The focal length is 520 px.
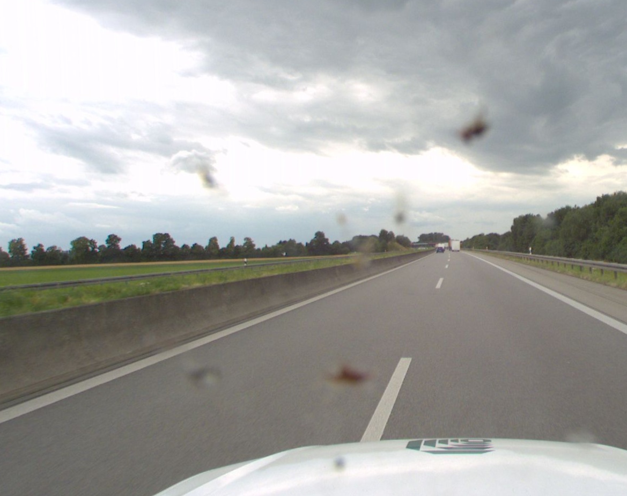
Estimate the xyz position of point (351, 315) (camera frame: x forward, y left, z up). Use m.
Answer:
(11.68, -0.93, -1.49)

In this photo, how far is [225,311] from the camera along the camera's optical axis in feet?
37.7

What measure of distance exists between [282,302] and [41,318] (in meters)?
7.73

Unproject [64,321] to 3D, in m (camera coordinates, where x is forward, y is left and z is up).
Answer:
(7.40, 2.92, -0.90)

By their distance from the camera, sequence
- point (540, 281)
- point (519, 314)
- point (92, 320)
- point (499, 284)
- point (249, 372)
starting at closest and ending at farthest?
point (249, 372) → point (92, 320) → point (519, 314) → point (499, 284) → point (540, 281)

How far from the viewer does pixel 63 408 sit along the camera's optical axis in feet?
19.2

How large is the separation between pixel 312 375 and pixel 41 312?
3.33 meters

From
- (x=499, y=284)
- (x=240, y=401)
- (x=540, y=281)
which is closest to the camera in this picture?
(x=240, y=401)

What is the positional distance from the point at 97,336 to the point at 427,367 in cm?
447

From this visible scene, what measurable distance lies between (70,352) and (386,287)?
42.8 ft

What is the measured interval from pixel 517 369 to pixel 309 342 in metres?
3.77

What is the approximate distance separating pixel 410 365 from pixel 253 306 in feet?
21.9

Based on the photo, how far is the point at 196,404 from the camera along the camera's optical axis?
559cm

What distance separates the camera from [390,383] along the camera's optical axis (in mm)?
5774

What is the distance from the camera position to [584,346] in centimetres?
694

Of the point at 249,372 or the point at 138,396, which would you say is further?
the point at 249,372

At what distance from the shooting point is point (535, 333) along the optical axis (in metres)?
8.21

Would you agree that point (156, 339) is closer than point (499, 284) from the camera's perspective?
Yes

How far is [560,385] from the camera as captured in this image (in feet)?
16.8

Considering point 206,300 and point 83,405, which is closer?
point 83,405

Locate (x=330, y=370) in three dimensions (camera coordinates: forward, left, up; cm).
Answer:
(660, -27, -150)

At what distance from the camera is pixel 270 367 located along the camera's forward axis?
6966 mm

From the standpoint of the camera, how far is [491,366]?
621 centimetres
